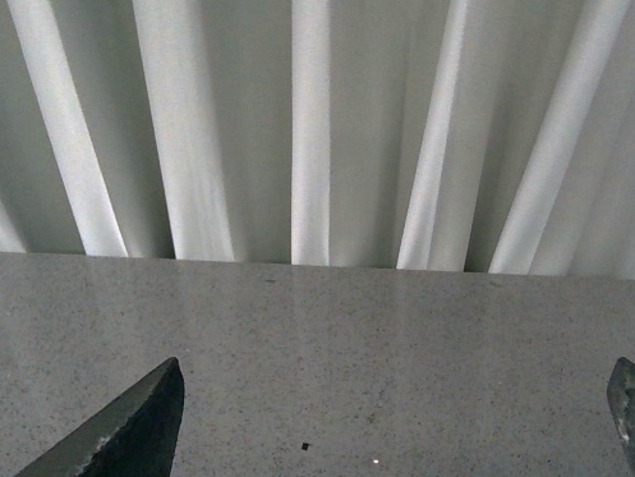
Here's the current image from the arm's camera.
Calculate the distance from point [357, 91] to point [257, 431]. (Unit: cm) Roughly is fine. approx. 35 centimeters
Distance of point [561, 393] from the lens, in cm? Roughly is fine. approx. 45 centimeters
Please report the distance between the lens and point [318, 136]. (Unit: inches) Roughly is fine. approx. 22 inches
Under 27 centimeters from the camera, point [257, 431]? nope
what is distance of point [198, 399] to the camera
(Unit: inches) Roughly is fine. approx. 18 inches
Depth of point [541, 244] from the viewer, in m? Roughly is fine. approx. 0.61 meters
